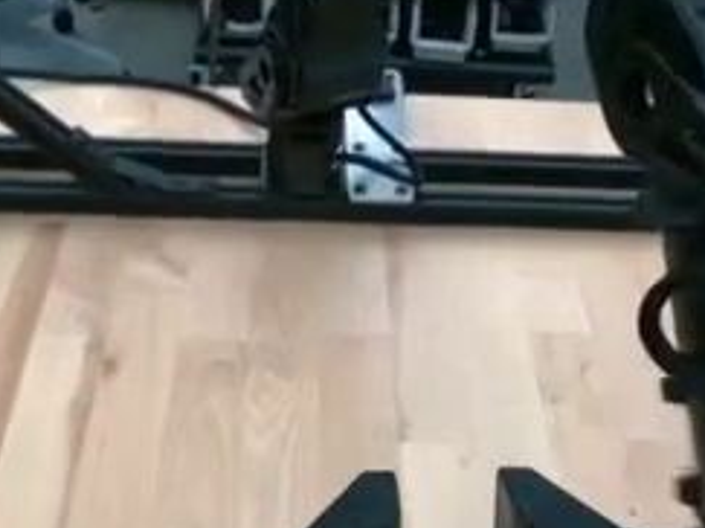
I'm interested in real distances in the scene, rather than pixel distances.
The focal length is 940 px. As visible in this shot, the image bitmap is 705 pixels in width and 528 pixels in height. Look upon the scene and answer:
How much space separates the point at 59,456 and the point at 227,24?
1.953m

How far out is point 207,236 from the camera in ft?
2.291

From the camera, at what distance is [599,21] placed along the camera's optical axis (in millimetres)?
337

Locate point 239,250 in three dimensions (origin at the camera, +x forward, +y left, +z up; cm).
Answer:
(68.6, 8.2, 0.8)

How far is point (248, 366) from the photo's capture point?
0.601m

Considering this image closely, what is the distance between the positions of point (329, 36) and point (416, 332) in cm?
19.9

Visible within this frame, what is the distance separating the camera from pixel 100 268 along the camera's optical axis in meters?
0.663

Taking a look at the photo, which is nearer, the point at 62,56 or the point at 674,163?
the point at 674,163

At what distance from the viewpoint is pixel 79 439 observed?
0.547 meters

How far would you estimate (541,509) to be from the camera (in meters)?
0.091

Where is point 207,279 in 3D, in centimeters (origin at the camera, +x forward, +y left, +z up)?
(66.2, 10.2, -1.2)

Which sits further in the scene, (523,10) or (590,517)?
(523,10)

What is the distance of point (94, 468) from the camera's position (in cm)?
53.1

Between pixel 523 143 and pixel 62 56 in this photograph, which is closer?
pixel 523 143

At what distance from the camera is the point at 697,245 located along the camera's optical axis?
321 millimetres

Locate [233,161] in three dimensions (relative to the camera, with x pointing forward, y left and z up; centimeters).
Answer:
(73.8, 9.2, 7.8)

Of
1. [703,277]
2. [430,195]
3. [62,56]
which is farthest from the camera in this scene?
[62,56]

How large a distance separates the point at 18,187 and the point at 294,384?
0.898 feet

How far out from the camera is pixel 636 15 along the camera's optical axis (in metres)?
0.325

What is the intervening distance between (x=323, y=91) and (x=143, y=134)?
0.204 meters

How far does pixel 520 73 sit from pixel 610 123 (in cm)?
219.4

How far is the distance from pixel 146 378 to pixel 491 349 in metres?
0.227

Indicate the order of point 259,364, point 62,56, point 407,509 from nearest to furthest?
point 407,509 < point 259,364 < point 62,56
